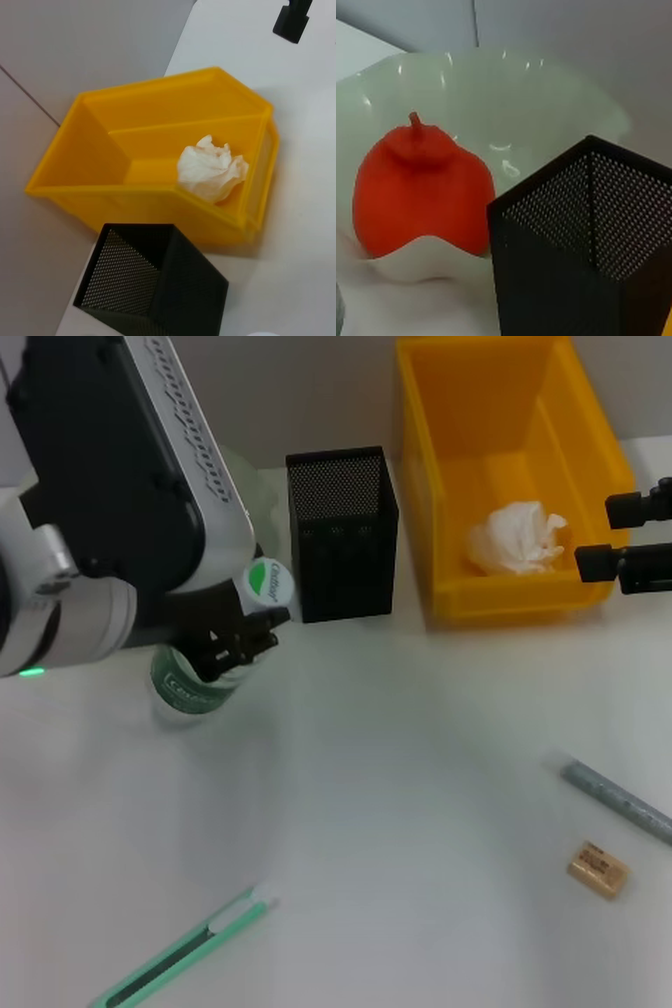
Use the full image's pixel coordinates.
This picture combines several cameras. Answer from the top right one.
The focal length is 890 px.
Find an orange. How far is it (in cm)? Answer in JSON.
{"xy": [417, 186], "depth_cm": 50.5}
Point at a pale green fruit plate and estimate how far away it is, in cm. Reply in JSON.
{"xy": [544, 97], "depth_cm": 58.3}
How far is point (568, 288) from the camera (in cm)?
36.3
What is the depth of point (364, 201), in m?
0.52
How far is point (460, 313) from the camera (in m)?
0.49
